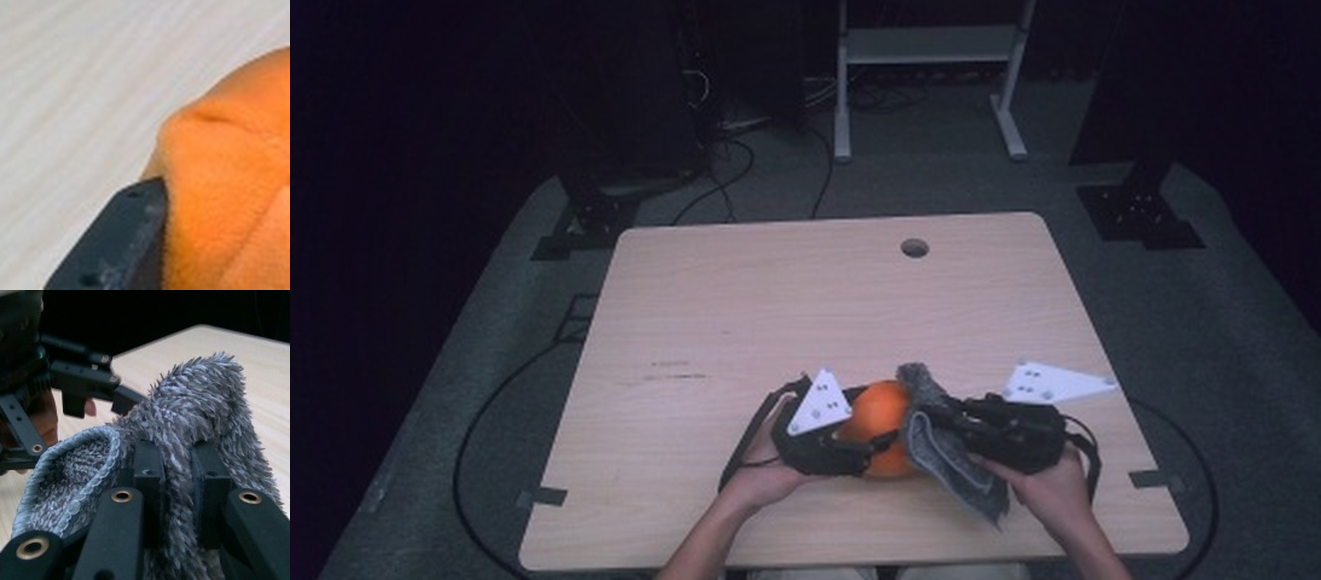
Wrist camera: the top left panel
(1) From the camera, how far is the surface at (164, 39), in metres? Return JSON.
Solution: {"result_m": 0.396}
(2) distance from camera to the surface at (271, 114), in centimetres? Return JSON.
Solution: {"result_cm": 9.2}
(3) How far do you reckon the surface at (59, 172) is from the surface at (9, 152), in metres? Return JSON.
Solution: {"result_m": 0.034}
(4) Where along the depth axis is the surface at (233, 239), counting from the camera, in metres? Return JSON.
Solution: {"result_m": 0.086}
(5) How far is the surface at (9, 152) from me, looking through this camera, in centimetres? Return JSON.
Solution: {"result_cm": 33.7}
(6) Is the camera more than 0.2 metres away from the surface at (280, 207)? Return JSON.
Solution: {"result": false}
